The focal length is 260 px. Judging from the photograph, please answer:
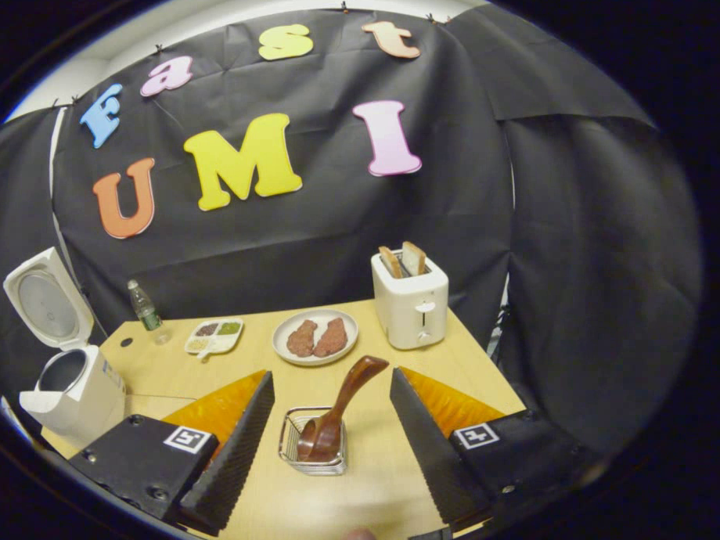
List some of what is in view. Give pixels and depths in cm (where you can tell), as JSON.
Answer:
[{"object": "wire chopstick holder", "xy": [327, 469]}, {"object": "wooden spoon", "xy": [334, 412], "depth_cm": 24.7}]

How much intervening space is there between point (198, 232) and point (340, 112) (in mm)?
646

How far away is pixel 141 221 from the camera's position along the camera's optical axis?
62.0 centimetres

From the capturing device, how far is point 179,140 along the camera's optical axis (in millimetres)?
576

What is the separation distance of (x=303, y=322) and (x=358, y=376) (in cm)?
39.5

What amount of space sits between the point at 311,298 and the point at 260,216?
34.8cm

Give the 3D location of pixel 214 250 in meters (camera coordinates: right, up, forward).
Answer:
(-0.474, 0.075, 0.721)

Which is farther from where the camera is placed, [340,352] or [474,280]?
[474,280]

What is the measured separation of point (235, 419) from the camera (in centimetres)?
7.7

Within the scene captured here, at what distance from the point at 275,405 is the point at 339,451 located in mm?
199

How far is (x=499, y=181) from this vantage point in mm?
762

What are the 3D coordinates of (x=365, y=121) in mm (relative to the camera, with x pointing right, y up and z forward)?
(36, 537, 674)

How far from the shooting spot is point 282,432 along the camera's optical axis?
0.230 metres

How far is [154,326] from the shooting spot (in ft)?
1.702

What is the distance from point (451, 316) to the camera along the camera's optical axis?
0.571 meters

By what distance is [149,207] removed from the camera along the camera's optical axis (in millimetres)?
618

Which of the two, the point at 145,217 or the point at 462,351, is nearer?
the point at 462,351

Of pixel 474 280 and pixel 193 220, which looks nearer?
pixel 193 220
